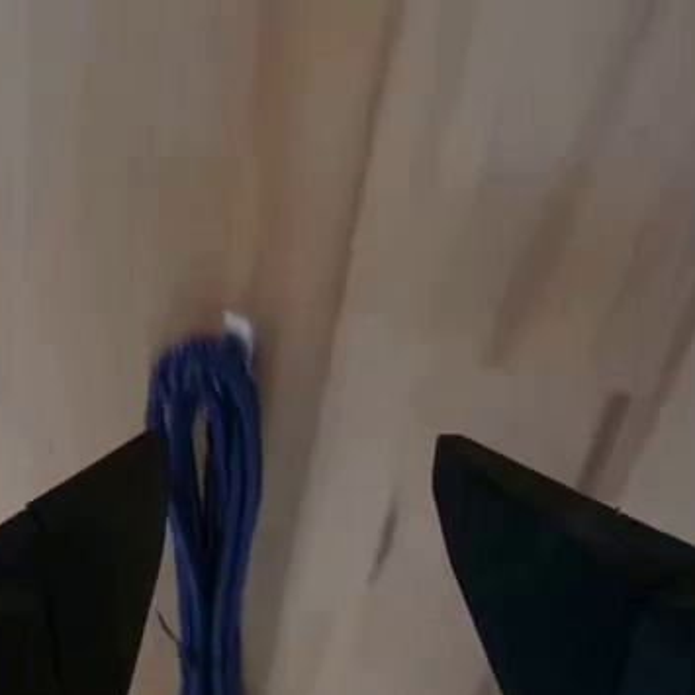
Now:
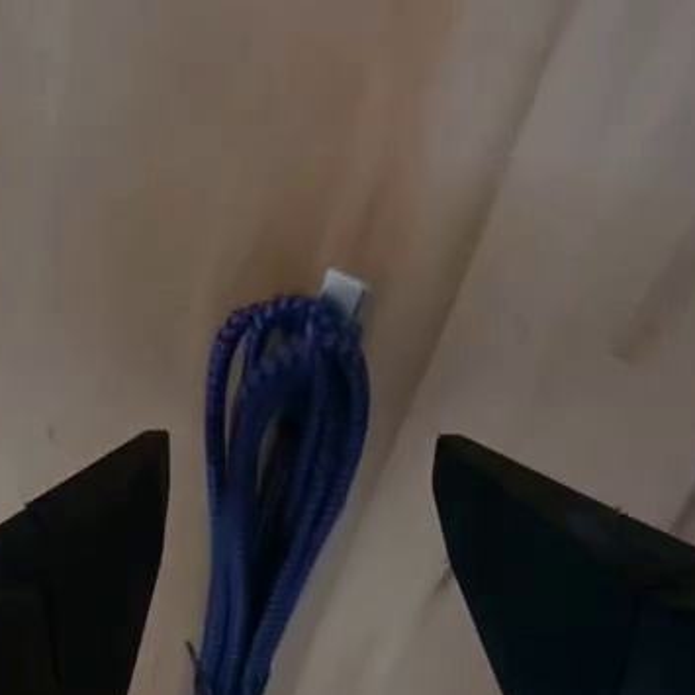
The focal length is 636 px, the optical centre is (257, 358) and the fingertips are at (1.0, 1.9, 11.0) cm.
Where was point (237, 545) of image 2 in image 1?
[182, 537]
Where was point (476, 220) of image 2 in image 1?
[343, 251]
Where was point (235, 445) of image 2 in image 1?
[174, 459]
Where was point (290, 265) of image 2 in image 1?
[203, 306]
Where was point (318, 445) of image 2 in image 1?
[228, 458]
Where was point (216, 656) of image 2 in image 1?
[188, 633]
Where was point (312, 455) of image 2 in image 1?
[225, 465]
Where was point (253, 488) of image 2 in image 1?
[194, 488]
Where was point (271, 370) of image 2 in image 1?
[190, 401]
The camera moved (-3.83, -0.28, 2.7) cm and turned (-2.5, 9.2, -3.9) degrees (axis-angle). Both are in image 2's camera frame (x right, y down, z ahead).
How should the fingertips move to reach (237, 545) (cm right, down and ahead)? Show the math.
Match in image 1: (182, 537)
Lens distortion: small
Corrected for the turn = (182, 537) rotated by (2.5, -9.2, 3.9) degrees = (66, 504)
Disparity in x = 66 - 237 = -171 px
Pixels from centre = 66 - 257 = -191 px
Depth = (focal length * move right - pixels from centre * move ahead) / disparity = (636 * (-3.83) - (-191) * 2.7) / (-171) = (-2435.88 - (-515.7)) / (-171) = -1920.18 / (-171) = 11.2 cm
Right of the camera = (x - centre x) * depth / focal length = (237 - 257) * 11.2 / 636 = -0.4 cm
Down from the camera = (y - centre y) * depth / focal length = (545 - 358) * 11.2 / 636 = 3.3 cm
From the fingertips = (right, down, depth) - fingertips = (-0.4, 3.3, 11.2) - (1.0, 1.9, 11.0) = (-1.4, 1.4, 0.2) cm
Between the fingers? maybe
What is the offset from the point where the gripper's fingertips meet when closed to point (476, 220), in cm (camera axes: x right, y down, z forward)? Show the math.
Match in image 1: (343, 251)
Lens distortion: small
Corrected for the turn = (343, 251) rotated by (2.5, -9.2, 3.9) degrees = (249, 226)
Disparity in x = 249 - 476 = -227 px
Pixels from centre = 249 - 257 = -8 px
Depth = (focal length * move right - pixels from centre * move ahead) / disparity = (636 * (-3.83) - (-8) * 2.7) / (-227) = (-2435.88 - (-21.6)) / (-227) = -2414.28 / (-227) = 10.6 cm
Right of the camera = (x - centre x) * depth / focal length = (476 - 257) * 10.6 / 636 = 3.7 cm
Down from the camera = (y - centre y) * depth / focal length = (220 - 358) * 10.6 / 636 = -2.3 cm
From the fingertips = (right, down, depth) - fingertips = (3.7, -2.3, 10.6) - (1.0, 1.9, 11.0) = (2.7, -4.2, -0.4) cm
Between the fingers? no
